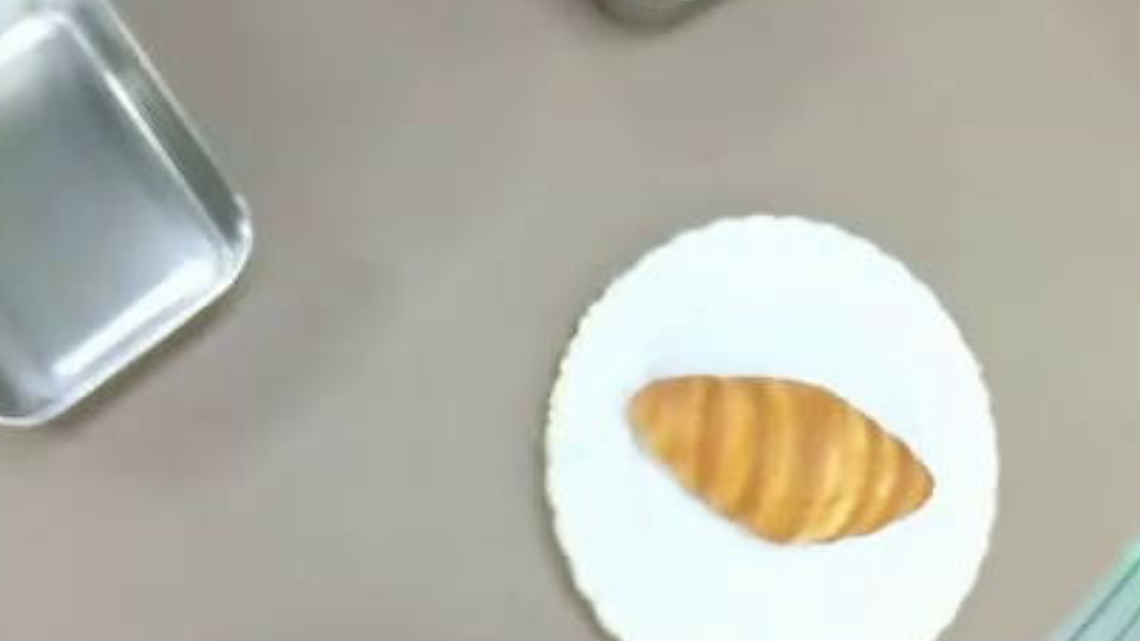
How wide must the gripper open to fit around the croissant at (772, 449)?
6.6 centimeters
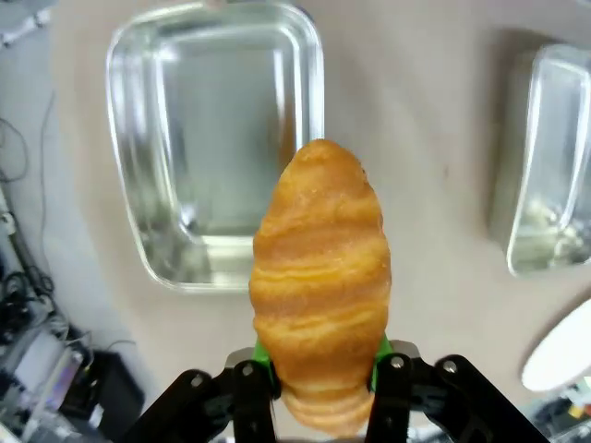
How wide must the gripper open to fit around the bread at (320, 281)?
4.7 centimeters
